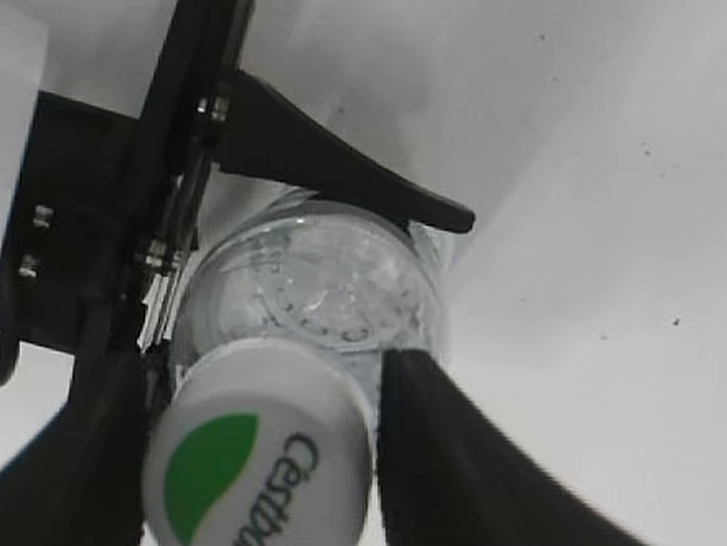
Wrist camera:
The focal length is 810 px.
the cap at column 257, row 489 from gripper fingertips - 1.2 cm
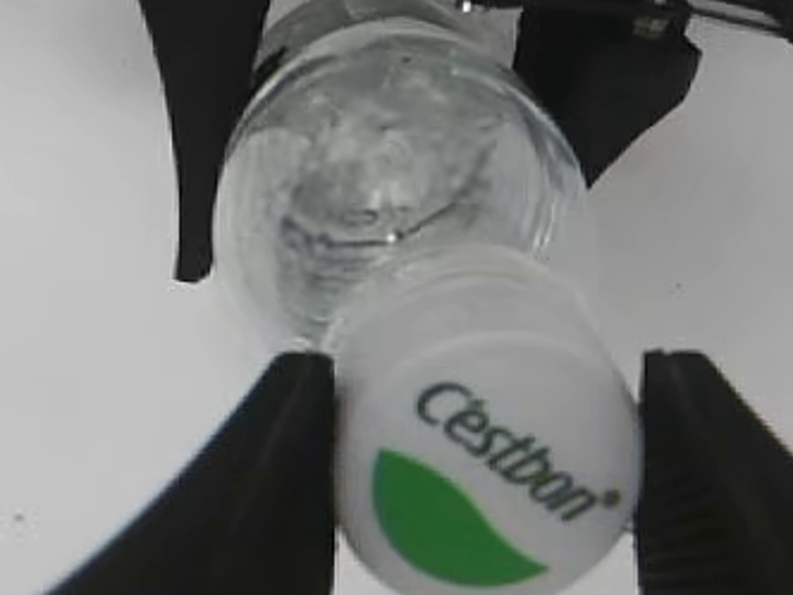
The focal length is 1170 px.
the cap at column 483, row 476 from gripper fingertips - 0.5 cm
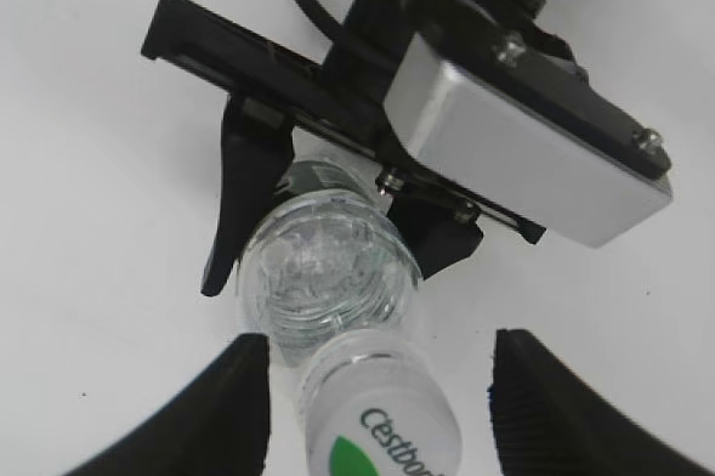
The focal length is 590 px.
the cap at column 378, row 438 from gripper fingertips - 1.4 cm
